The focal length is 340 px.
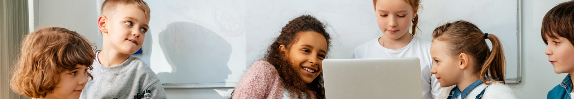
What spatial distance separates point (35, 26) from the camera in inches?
73.9

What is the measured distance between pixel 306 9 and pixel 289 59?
572mm

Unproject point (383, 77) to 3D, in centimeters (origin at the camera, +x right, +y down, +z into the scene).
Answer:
(28, 8, 95)

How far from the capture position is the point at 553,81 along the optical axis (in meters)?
1.80

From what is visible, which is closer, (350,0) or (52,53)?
(52,53)

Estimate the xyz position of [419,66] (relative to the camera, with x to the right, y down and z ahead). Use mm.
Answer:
(381, 48, 935)

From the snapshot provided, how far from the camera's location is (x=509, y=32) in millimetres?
1767

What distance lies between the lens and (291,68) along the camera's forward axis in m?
1.35

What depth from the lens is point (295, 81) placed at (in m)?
1.33

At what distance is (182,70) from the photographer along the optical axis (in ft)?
6.28

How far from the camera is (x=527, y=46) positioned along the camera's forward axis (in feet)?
5.85

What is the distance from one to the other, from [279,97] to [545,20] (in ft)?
3.47

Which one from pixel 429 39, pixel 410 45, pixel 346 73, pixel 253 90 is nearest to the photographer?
pixel 346 73

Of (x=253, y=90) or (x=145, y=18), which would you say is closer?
(x=253, y=90)

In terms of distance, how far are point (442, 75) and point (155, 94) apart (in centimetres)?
120

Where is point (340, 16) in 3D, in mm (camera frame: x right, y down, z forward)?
(297, -182, 1850)

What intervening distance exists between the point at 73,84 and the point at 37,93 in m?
0.09

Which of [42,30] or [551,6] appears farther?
[551,6]

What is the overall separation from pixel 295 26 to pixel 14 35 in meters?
1.26

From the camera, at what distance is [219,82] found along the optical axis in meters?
1.91

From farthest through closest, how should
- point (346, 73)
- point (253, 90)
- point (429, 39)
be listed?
point (429, 39)
point (253, 90)
point (346, 73)

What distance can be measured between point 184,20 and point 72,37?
78 centimetres

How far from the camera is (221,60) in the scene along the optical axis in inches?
75.1
